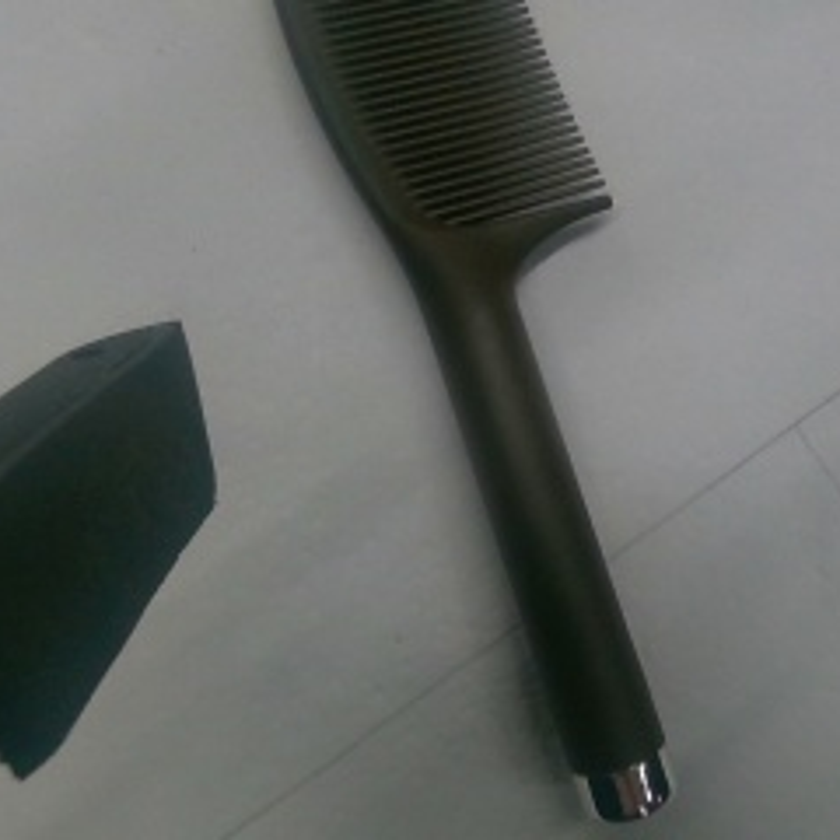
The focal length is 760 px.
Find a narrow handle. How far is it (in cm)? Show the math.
Position in the image: (523, 463)
Opposite edges: (467, 285), (622, 768)
Apparent size = sqrt((622 - 467)**2 + (768 - 285)**2) = 507 px
Real size ~ 9.5 cm
Depth = focal length * real size / apparent size = 760 * 9.5 / 507 = 14.2 cm
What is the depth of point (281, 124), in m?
0.16
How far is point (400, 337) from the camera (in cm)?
15.6
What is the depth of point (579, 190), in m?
0.16
